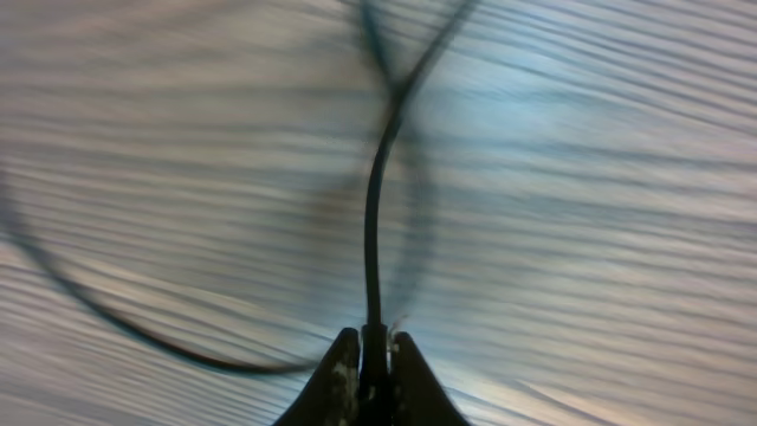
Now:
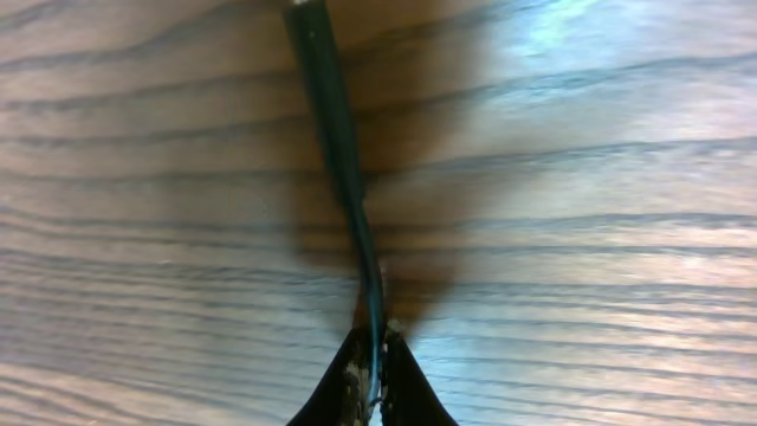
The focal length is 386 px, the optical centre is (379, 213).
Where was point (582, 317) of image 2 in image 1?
[243, 187]
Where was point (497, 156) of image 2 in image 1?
[185, 86]
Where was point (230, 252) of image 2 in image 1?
[51, 135]
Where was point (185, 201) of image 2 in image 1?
[29, 101]
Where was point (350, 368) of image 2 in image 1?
on the gripper
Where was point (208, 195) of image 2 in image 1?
[42, 99]
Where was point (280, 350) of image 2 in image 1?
[77, 206]
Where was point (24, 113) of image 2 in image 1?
out of view
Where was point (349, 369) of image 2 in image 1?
on the gripper
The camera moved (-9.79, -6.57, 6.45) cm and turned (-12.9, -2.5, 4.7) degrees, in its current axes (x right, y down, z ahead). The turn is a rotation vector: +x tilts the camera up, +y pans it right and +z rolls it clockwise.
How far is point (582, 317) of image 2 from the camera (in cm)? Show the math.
Match in image 1: (243, 187)
Lens distortion: small
With the camera's turn undone = (243, 187) rotated by (12.9, 2.5, -4.7) degrees = (252, 109)
Parallax in x = 252 - 582 = -330 px
Pixels from centre = 252 - 379 = -127 px
Depth = (focal length * move right - pixels from centre * move ahead) / parallax = (386 * (-9.79) - (-127) * 6.45) / (-330) = (-3778.94 - (-819.15)) / (-330) = -2959.79 / (-330) = 9.0 cm
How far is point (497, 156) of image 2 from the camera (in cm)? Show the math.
Match in image 1: (185, 86)
Lens distortion: small
With the camera's turn undone = (185, 86) rotated by (12.9, 2.5, -4.7) degrees = (173, 2)
Parallax in x = 173 - 497 = -324 px
Pixels from centre = 173 - 379 = -206 px
Depth = (focal length * move right - pixels from centre * move ahead) / parallax = (386 * (-9.79) - (-206) * 6.45) / (-324) = (-3778.94 - (-1328.7)) / (-324) = -2450.24 / (-324) = 7.6 cm
